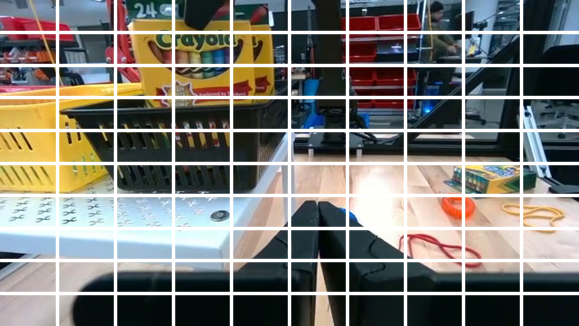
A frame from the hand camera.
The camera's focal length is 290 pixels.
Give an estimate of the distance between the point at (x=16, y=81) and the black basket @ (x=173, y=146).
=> roughly 121 in
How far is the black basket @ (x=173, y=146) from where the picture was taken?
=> roughly 6 in
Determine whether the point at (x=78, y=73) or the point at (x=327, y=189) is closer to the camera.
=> the point at (x=327, y=189)
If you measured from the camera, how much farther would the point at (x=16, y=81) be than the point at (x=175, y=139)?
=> roughly 84 in
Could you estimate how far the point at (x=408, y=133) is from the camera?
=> roughly 25 in
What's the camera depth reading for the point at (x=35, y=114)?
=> roughly 6 in
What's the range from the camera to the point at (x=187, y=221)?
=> roughly 6 in
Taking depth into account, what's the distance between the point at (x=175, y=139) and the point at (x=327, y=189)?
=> roughly 15 in
